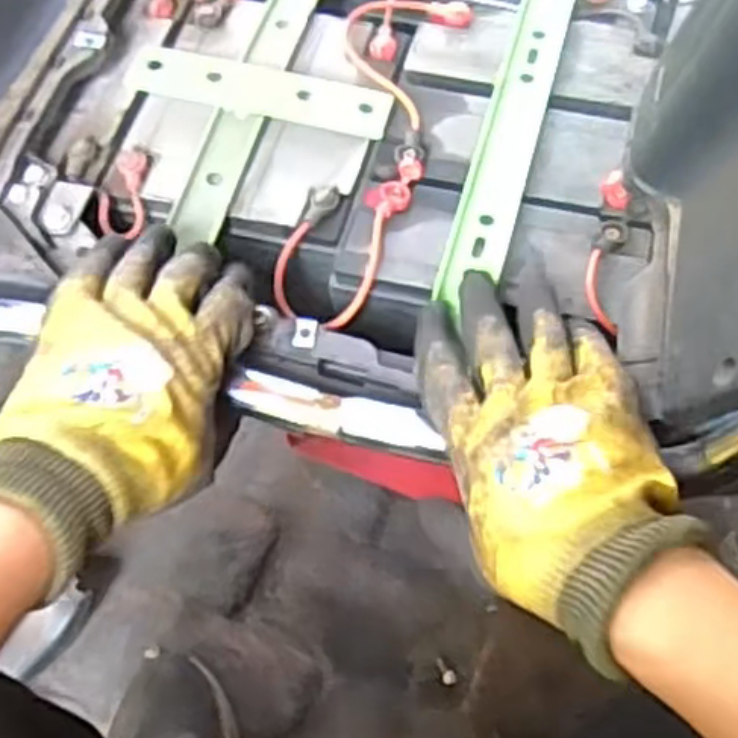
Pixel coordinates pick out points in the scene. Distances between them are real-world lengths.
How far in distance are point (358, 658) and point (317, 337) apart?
40.9cm

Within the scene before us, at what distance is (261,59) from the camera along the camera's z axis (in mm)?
657

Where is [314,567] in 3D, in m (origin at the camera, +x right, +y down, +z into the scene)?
(-0.045, 0.171, 0.903)

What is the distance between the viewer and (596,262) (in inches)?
22.10

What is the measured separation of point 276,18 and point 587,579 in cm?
44.7

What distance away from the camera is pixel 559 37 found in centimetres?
65.1

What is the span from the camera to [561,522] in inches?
16.95

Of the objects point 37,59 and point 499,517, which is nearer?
point 499,517

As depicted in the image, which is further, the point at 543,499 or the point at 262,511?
the point at 262,511

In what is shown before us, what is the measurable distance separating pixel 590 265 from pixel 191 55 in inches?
11.71

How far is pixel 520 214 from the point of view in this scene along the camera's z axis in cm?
58.4

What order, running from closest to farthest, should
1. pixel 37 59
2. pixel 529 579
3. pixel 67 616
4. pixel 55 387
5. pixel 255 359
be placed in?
pixel 529 579
pixel 55 387
pixel 255 359
pixel 37 59
pixel 67 616

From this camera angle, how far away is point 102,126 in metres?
0.64

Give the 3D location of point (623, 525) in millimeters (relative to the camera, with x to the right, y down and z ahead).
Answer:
(106, 64, 417)

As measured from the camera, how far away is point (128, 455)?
45.9cm

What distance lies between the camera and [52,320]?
1.647ft

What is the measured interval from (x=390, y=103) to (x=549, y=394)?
0.819ft

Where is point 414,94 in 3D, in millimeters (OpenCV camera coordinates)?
(30, -179, 647)

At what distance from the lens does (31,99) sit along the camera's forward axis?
2.030ft

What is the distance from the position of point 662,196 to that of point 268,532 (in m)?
0.51

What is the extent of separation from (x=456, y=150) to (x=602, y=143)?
0.09 metres

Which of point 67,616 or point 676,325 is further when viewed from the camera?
point 67,616

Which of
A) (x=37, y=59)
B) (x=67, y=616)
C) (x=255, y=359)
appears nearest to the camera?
(x=255, y=359)
